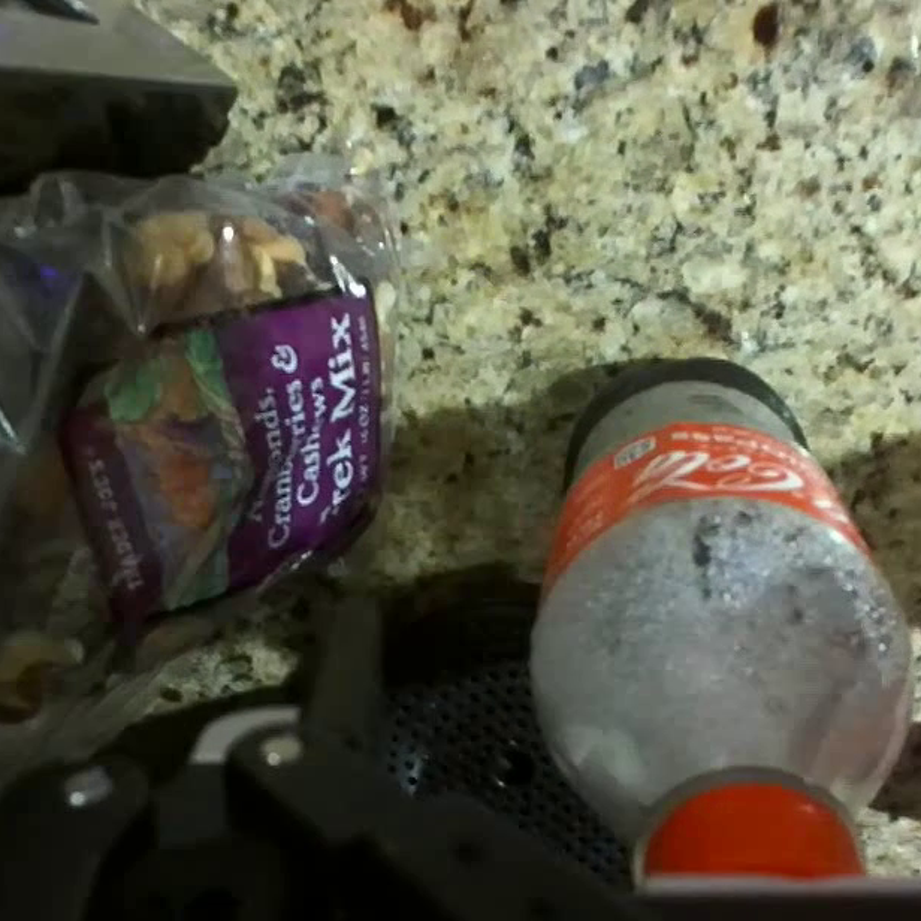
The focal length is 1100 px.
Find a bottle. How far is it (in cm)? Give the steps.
Location: (719, 637)
Edge pixels: (537, 620), (901, 616)
Span in pixels = √((901 − 537)² + (620 − 616)²) = 364 px
Actual span ≈ 6.4 cm
Depth = focal length × actual span / span in pixels = 1100 × 6.4 / 364 = 19.3 cm
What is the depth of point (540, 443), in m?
0.351
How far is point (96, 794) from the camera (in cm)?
10.6
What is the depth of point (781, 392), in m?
0.336
